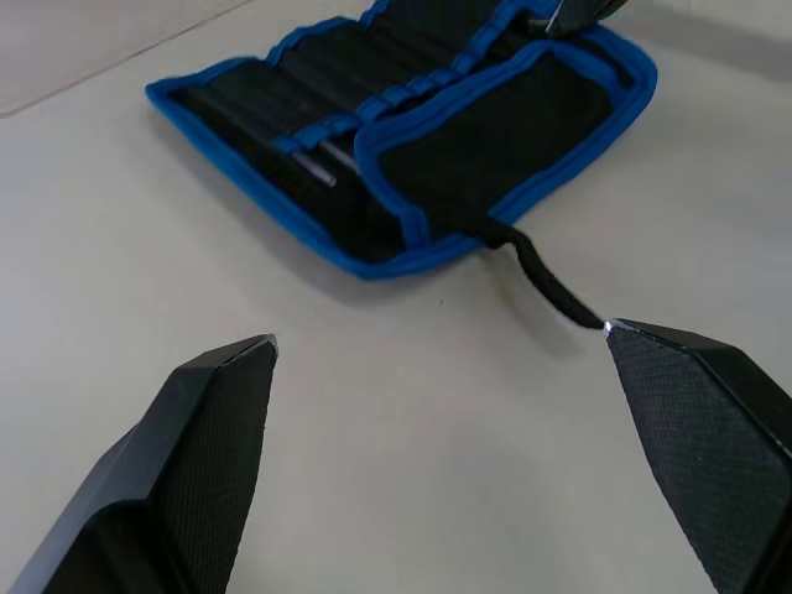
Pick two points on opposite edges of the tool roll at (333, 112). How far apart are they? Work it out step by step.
Actual span: about 20.2 cm
Opposite edges: (177, 78), (583, 168)
Apparent span = sqrt((583 - 177)^2 + (168 - 78)^2) = 416 px
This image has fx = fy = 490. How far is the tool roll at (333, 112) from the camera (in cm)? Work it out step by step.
Depth = focal length * actual span / apparent span = 490 * 20.2 / 416 = 23.8 cm
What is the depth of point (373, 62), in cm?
25.9
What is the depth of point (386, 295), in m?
0.17
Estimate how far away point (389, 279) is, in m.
0.17
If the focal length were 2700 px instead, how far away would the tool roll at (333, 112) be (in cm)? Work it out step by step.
Depth = focal length * actual span / apparent span = 2700 * 20.2 / 416 = 131.1 cm
